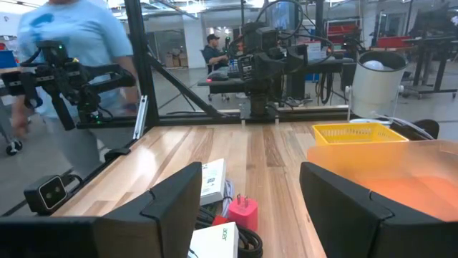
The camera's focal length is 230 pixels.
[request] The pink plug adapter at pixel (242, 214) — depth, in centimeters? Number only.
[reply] 30.3
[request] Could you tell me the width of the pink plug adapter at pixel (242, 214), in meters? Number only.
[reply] 0.040
